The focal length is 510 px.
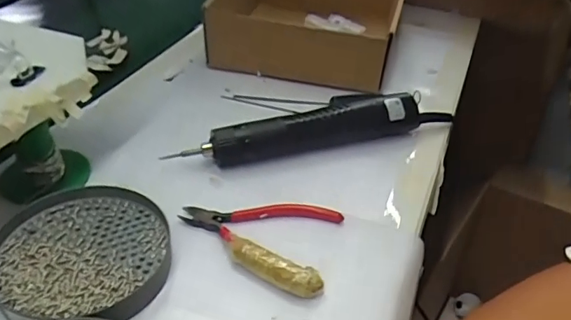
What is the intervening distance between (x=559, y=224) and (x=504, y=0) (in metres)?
0.739

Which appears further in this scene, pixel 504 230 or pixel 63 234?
pixel 504 230

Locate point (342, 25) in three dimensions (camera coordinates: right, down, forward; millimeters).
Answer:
(74, -174, 655)

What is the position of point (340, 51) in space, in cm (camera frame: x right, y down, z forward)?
(6.2, -12.1, 56.3)

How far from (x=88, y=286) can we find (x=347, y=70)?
1.314 feet

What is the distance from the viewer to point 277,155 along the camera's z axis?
443mm

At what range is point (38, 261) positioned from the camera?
33.5 cm

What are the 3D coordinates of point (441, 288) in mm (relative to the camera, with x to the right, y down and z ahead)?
(412, 340, 1338)

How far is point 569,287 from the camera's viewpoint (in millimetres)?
306

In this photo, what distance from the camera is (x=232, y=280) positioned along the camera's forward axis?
1.142 feet

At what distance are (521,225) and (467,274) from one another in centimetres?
19.0

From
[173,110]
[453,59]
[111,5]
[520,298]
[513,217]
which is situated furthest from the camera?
[111,5]

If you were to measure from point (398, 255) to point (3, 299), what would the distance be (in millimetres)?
268

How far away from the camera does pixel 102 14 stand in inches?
59.42

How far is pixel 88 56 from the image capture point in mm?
396

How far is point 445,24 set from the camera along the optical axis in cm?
70.7

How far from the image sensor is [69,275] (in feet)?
1.074

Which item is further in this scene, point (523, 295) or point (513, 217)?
point (513, 217)

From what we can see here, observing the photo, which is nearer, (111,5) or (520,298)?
(520,298)

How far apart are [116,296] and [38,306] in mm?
45

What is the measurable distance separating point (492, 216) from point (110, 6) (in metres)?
1.181

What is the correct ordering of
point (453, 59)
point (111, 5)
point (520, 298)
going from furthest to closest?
1. point (111, 5)
2. point (453, 59)
3. point (520, 298)

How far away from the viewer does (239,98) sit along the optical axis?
53.2 centimetres
